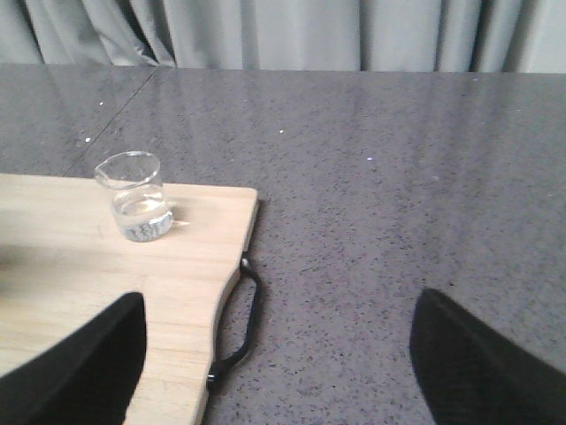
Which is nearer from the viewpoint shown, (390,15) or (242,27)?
(390,15)

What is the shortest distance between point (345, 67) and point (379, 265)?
0.405m

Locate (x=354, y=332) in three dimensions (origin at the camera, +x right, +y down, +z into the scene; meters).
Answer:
(0.048, 0.091, 0.306)

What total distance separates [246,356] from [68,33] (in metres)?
0.613

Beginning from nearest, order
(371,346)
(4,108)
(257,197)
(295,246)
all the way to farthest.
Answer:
(371,346) < (295,246) < (257,197) < (4,108)

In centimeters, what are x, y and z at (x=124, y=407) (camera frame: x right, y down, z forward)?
(-3.3, 4.1, 8.8)

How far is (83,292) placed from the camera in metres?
0.318

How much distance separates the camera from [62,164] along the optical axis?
0.485 meters

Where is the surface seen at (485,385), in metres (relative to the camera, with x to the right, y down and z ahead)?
(0.034, 0.031, 0.074)

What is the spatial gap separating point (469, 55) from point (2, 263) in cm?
63.6

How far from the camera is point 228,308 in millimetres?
326

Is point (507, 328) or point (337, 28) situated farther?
point (337, 28)

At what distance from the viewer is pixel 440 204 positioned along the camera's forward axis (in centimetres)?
41.4

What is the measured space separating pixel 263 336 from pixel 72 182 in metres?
0.254

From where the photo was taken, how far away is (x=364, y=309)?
32.2 cm

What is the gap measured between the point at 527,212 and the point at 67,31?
2.232 ft

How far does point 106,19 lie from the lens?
65.5 cm

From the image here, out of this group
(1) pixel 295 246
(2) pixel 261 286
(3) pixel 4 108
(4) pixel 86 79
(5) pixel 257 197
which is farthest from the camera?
(4) pixel 86 79

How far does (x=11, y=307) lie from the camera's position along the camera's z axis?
309 mm

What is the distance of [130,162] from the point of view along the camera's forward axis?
0.346m

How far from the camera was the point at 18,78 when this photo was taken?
2.221 feet

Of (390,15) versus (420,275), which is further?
(390,15)

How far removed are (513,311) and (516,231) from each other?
92 millimetres
